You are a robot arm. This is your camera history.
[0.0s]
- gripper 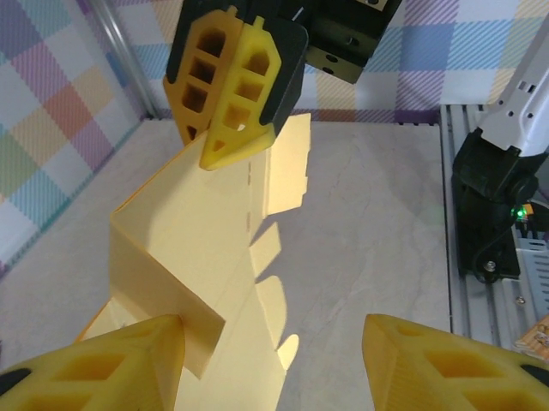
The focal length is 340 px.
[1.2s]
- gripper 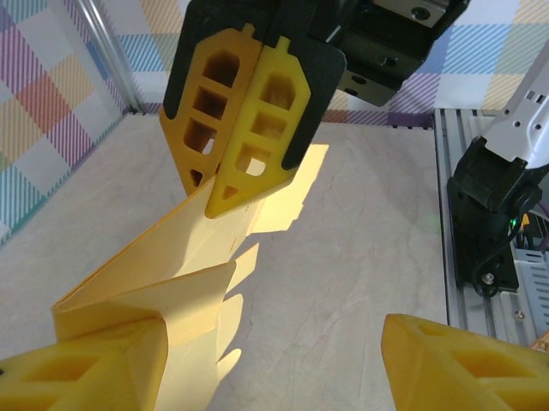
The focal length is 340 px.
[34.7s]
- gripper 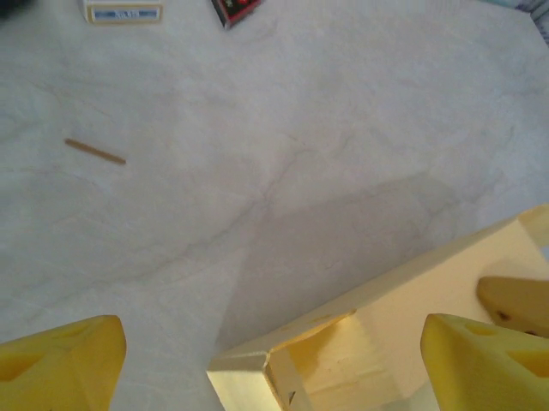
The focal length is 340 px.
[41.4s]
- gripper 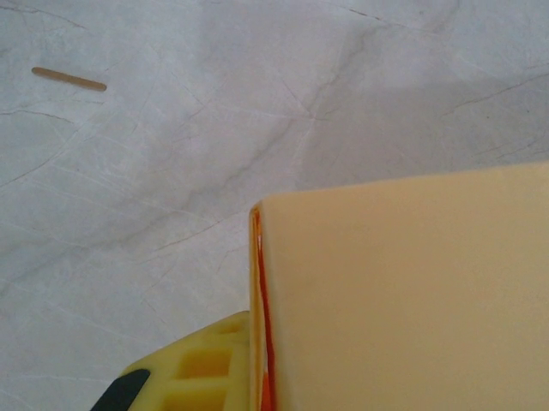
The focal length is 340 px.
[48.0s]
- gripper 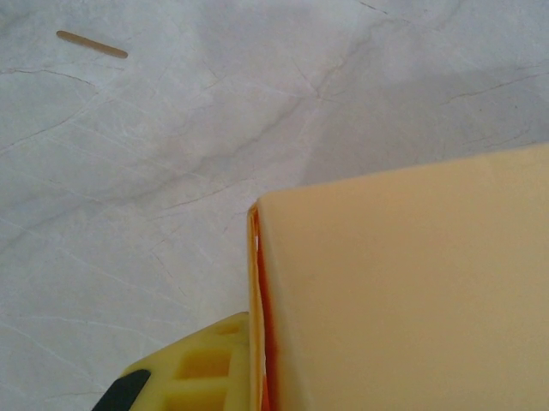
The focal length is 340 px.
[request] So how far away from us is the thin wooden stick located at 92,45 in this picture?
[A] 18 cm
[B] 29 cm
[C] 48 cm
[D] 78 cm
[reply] A
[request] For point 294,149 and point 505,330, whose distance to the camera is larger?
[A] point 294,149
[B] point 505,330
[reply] A
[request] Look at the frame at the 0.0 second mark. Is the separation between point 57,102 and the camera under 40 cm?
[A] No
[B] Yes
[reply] A
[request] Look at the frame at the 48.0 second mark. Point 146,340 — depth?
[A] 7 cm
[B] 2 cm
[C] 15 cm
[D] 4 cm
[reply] C
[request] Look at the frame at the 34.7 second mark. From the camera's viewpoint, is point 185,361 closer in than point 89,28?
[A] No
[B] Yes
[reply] B
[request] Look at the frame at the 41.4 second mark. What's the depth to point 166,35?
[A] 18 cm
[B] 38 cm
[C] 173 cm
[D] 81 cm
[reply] A
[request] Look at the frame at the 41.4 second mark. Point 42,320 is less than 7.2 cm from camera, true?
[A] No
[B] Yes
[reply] A
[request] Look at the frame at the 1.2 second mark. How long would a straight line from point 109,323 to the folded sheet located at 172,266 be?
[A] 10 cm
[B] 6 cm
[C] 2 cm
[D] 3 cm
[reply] D
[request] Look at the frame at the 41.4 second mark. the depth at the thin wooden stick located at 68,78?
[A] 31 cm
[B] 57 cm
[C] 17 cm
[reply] C
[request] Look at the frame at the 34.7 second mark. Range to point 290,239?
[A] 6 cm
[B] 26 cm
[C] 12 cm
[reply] B
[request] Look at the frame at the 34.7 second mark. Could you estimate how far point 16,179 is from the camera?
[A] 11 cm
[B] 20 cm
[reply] B
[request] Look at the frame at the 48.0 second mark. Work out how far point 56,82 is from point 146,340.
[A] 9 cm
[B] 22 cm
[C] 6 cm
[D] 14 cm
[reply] D
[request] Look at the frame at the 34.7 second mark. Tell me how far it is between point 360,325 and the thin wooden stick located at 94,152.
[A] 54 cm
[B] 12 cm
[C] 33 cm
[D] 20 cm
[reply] D
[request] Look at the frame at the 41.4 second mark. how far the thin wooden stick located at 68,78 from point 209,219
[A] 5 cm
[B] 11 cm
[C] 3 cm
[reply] B
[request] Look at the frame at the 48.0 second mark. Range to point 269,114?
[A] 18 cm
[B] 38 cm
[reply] A
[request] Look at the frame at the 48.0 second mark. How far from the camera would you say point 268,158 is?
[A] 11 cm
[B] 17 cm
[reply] B
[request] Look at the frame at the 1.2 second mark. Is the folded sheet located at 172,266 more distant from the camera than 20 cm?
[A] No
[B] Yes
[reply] A
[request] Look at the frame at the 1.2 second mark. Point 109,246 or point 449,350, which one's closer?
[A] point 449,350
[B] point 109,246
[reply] A
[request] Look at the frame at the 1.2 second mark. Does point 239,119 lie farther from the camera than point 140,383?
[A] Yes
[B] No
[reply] A
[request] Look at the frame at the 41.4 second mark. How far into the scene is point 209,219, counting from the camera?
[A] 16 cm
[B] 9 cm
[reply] A
